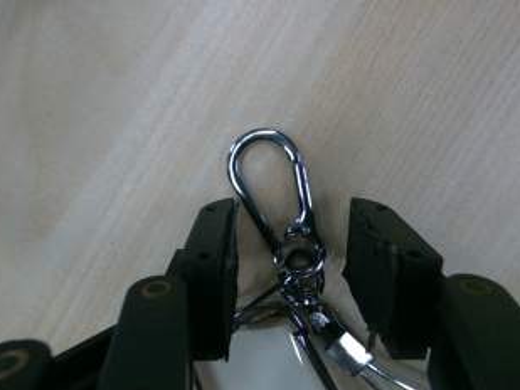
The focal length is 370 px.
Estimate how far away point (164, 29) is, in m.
0.11
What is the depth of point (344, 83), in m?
0.11
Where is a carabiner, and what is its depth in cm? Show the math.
Position in the image: (302, 229)
Endpoints: (247, 132), (317, 272)
Apparent size = √((317 - 247)² + (272 - 132)²) = 157 px
True size ≈ 4.6 cm
Distance from the camera = focal length × true size / apparent size = 370 × 4.6 / 157 = 10.8 cm
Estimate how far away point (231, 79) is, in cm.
10.8
